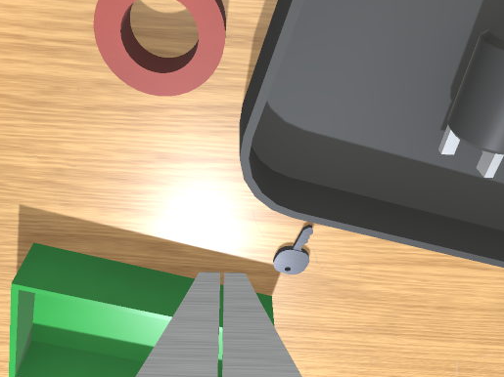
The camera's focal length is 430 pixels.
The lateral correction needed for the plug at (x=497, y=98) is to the right.
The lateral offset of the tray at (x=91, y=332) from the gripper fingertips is four inches to the left.
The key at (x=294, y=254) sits seven inches from the gripper's fingertips.
